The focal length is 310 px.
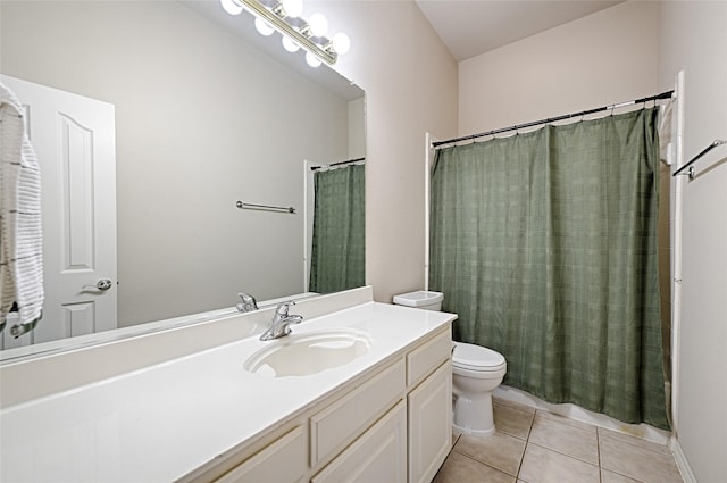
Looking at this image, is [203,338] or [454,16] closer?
[203,338]

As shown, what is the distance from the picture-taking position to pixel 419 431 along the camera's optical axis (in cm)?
117

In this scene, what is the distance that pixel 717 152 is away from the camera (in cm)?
115

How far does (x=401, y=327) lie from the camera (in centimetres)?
126

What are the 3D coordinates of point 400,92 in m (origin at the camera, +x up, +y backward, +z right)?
(0.99, -2.07, 0.25)

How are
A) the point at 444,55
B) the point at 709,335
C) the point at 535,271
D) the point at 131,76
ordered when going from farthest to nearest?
the point at 444,55, the point at 535,271, the point at 709,335, the point at 131,76

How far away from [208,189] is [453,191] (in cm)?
178

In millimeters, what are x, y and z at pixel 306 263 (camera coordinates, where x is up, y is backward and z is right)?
(-101, -1445, -267)

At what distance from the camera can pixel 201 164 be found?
1053 millimetres

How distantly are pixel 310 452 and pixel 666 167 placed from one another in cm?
247

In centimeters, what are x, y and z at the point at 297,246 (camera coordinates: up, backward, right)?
(-2, -142, -30)

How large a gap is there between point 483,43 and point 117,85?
9.18 ft

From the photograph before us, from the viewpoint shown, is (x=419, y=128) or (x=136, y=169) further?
(x=419, y=128)

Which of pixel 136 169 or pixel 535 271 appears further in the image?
pixel 535 271

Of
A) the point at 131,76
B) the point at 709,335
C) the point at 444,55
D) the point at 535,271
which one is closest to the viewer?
the point at 131,76

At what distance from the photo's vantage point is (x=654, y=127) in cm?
169

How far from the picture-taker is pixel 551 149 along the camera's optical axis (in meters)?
1.96

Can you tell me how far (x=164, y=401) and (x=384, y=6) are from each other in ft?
7.47

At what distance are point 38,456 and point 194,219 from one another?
2.21ft

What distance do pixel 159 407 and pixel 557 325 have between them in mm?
2096

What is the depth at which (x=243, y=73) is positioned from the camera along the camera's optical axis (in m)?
1.18

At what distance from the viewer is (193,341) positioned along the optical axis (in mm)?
969

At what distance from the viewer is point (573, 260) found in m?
1.91
